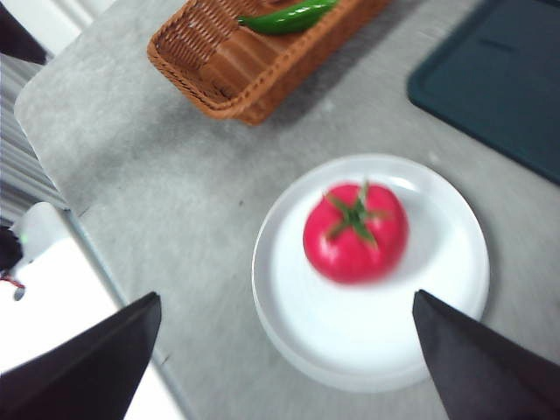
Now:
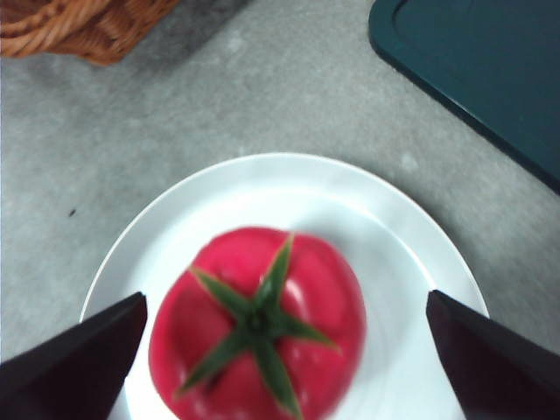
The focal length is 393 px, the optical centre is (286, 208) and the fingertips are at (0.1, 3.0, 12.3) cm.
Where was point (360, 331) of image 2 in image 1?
[406, 227]
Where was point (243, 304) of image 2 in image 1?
[347, 208]
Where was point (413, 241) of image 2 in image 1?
[437, 196]
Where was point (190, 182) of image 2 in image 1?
[310, 176]
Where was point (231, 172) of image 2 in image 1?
[332, 169]
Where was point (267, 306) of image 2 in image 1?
[358, 209]
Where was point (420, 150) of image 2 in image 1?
[440, 150]
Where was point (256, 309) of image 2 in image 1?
[353, 210]
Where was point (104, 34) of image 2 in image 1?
[259, 108]
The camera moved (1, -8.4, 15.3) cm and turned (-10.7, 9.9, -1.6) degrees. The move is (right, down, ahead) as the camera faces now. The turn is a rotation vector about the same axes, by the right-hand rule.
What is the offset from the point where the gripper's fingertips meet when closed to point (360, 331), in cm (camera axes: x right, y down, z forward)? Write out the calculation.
In image 1: (406, 227)
Lens distortion: small
Without the rotation = (406, 227) rotated by (10.7, -9.9, 1.6) degrees = (336, 156)
Shift in y = 156 - 331 = -175 px
Pixels from centre = 156 - 208 = -52 px
Depth = (focal length * move down - pixels from centre * move ahead) / shift = (393 * (-8.4) - (-52) * 15.3) / (-175) = (-3301.2 - (-795.6)) / (-175) = -2505.6 / (-175) = 14.3 cm
Right of the camera = (x - centre x) * depth / focal length = (360 - 286) * 14.3 / 393 = 2.7 cm
Down from the camera = (y - centre y) * depth / focal length = (331 - 208) * 14.3 / 393 = 4.5 cm
From the fingertips = (right, down, depth) - fingertips = (2.7, 4.5, 14.3) - (0.1, 3.0, 12.3) = (2.6, 1.5, 2.0) cm
Between the fingers? no
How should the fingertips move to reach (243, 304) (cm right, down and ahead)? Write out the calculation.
In image 1: (347, 208)
Lens distortion: small
Without the rotation = (347, 208) rotated by (10.7, -9.9, 1.6) degrees = (280, 135)
Shift in y = 135 - 304 = -169 px
Pixels from centre = 135 - 208 = -73 px
Depth = (focal length * move down - pixels from centre * move ahead) / shift = (393 * (-8.4) - (-73) * 15.3) / (-169) = (-3301.2 - (-1116.9)) / (-169) = -2184.3 / (-169) = 12.9 cm
Right of the camera = (x - centre x) * depth / focal length = (243 - 286) * 12.9 / 393 = -1.4 cm
Down from the camera = (y - centre y) * depth / focal length = (304 - 208) * 12.9 / 393 = 3.2 cm
From the fingertips = (right, down, depth) - fingertips = (-1.4, 3.2, 12.9) - (0.1, 3.0, 12.3) = (-1.5, 0.2, 0.6) cm
Between the fingers? yes
